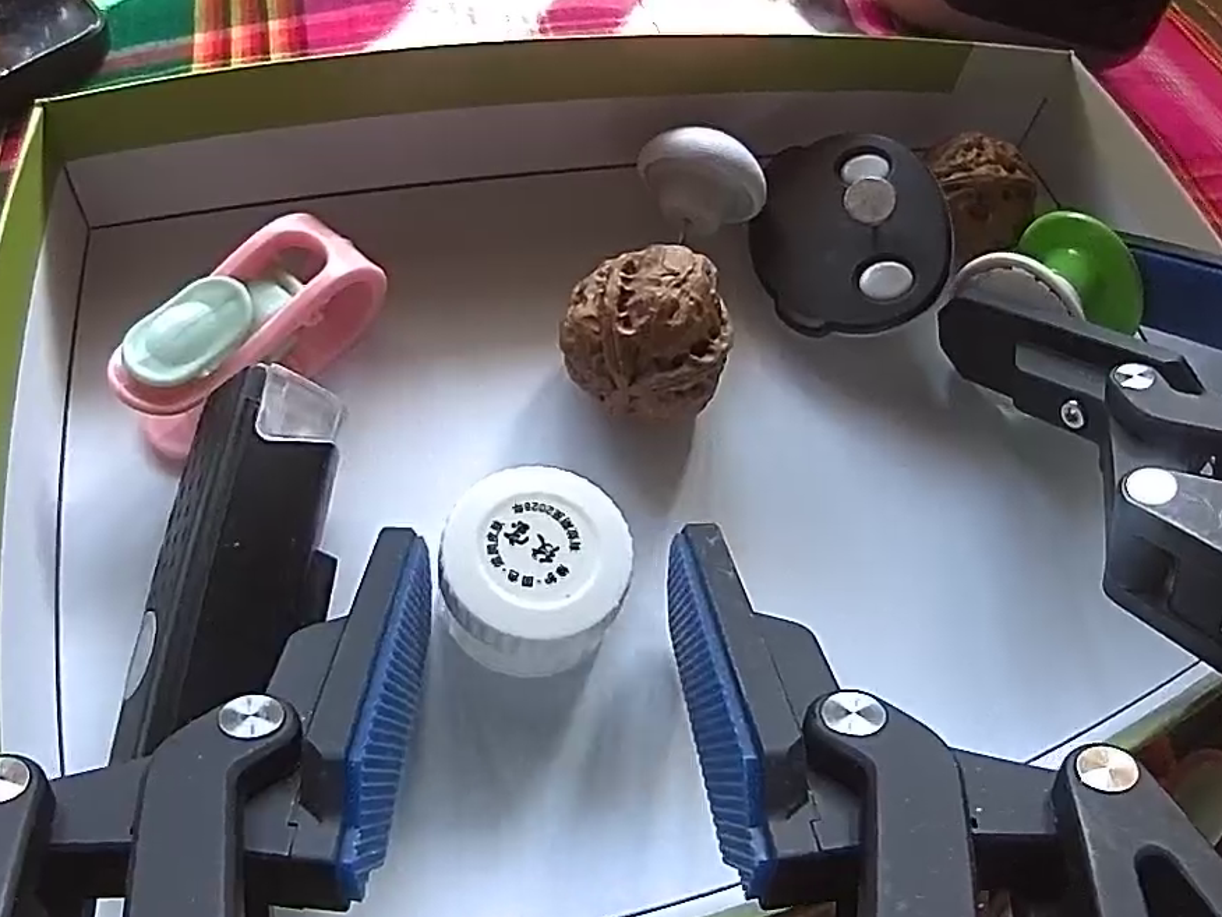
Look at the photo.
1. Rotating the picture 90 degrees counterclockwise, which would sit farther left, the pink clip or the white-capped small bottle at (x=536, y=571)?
the pink clip
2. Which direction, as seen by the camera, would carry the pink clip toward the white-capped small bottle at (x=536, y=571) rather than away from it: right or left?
right
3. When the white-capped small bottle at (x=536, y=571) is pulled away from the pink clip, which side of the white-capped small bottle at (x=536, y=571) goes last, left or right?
left
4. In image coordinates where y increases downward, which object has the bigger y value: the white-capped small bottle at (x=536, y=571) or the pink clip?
the white-capped small bottle
